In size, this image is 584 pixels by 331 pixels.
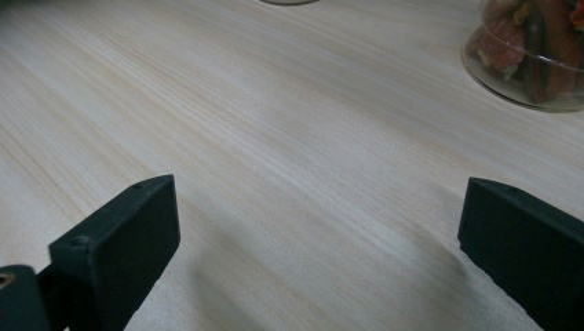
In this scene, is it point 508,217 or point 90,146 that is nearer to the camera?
point 508,217

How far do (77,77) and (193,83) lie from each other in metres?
0.065

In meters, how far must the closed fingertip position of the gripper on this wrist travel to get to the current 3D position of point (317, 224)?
0.015

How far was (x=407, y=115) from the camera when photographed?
0.134 metres

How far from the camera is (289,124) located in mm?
135

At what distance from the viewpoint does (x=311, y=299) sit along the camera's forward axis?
9.7 centimetres

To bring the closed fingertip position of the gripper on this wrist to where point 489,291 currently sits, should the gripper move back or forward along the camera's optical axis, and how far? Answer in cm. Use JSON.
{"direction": "back", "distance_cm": 1.7}

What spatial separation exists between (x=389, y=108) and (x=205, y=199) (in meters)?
0.090

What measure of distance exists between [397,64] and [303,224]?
0.097 meters

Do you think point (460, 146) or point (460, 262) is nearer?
point (460, 262)

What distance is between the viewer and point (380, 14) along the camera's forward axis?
0.569 ft

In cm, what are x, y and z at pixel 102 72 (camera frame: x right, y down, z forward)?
(-10.2, -5.0, 16.0)

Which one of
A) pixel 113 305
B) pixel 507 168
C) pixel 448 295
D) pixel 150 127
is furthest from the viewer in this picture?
pixel 150 127

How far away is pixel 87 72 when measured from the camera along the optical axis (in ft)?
0.527

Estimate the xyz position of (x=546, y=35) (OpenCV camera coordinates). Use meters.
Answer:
(0.095, -0.049, 0.112)

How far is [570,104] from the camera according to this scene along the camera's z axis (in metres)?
0.126

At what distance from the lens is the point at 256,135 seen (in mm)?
132

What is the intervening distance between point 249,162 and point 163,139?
0.042 metres

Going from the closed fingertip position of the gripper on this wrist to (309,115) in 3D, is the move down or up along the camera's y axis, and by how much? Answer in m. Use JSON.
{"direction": "up", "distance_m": 0.029}

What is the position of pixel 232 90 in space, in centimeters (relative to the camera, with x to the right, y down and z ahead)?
(-2.9, -3.7, 14.8)

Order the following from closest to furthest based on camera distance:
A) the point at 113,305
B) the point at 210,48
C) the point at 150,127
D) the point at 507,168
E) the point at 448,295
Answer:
1. the point at 113,305
2. the point at 448,295
3. the point at 507,168
4. the point at 150,127
5. the point at 210,48

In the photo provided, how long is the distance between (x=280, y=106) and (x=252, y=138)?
0.070ft

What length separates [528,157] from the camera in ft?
0.393

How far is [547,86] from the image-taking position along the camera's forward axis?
0.400 feet

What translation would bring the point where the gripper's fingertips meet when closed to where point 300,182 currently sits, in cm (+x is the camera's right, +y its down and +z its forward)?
(-0.5, 0.0, 0.7)

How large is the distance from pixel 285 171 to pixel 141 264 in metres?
0.067

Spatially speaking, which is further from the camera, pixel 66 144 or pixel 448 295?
pixel 66 144
